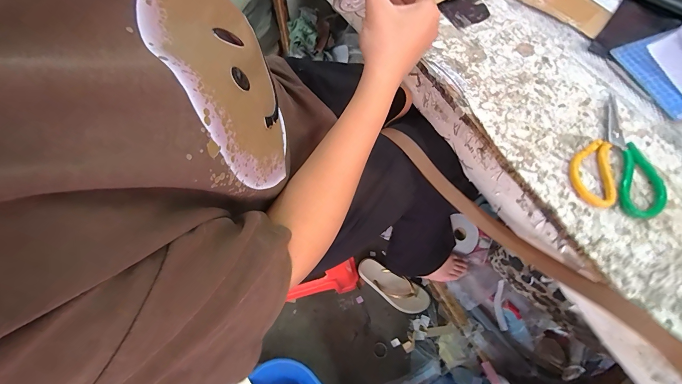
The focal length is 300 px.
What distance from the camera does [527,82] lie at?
0.47m

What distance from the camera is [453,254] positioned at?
34.54 inches

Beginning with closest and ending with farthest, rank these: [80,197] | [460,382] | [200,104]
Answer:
[80,197], [200,104], [460,382]

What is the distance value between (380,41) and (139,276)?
285mm

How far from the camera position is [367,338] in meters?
0.97

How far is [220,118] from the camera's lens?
8.15 inches

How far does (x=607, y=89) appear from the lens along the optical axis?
1.489 ft

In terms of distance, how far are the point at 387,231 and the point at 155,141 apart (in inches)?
39.80

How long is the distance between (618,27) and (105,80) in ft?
2.33

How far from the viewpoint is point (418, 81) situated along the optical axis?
529mm

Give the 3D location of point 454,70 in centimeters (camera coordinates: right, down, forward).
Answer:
(18.0, -19.3, 47.5)

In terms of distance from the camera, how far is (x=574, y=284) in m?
0.36

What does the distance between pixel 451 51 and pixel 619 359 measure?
1.598 feet

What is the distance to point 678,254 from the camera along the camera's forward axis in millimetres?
346

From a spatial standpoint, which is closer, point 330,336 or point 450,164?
point 450,164

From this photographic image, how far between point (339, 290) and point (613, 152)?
2.607ft

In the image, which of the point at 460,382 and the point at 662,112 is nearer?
the point at 662,112

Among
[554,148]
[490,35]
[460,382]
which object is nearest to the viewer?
[554,148]

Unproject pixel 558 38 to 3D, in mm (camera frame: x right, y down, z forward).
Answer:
(367, -259, 504)

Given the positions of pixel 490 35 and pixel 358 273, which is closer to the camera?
pixel 490 35

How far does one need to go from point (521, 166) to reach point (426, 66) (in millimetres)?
215

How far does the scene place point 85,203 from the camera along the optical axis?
0.462ft

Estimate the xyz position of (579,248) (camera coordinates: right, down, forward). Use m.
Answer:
(0.284, 0.067, 0.357)
